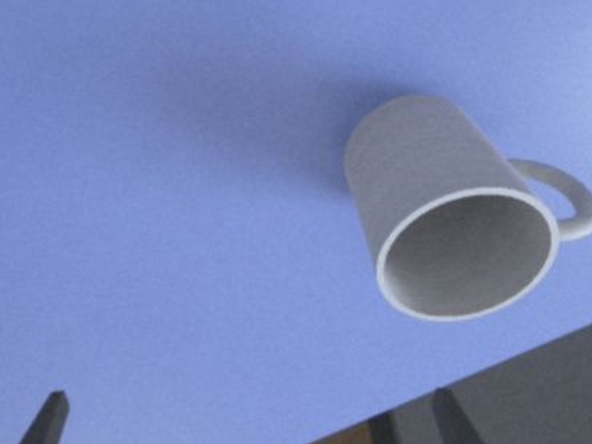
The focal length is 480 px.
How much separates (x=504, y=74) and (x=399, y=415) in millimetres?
1981

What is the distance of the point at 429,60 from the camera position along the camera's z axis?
0.840 ft

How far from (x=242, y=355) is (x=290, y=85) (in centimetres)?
23.1

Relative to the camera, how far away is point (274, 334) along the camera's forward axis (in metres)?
0.378

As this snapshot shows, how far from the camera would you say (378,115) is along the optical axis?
26.3 centimetres

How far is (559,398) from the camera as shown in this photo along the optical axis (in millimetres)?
2005

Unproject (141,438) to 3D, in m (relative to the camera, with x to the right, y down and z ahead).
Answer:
(-0.150, 0.210, 0.459)

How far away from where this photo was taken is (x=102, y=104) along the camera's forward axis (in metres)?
0.254

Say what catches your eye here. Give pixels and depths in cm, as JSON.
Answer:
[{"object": "mug", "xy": [460, 235], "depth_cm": 27.5}]

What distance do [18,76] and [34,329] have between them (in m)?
0.206

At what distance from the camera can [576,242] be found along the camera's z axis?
341mm

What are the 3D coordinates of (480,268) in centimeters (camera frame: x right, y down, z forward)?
(9.3, 2.3, 25.3)

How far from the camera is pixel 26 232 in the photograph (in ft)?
0.991

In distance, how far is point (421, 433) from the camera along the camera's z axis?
2111mm
